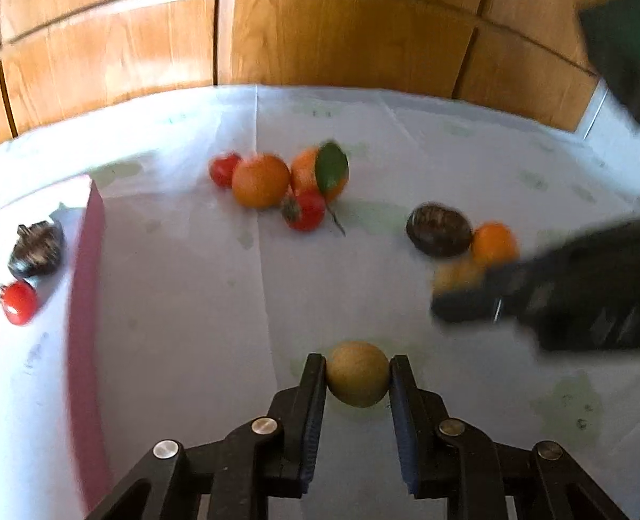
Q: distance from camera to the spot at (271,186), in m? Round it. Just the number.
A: 0.21
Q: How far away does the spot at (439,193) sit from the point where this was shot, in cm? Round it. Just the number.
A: 27
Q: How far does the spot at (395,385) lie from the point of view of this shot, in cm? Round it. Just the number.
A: 10
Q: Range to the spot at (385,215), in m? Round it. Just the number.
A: 0.24
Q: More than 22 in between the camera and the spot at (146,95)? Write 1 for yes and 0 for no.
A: 0
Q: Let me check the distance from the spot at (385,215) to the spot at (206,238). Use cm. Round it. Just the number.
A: 13
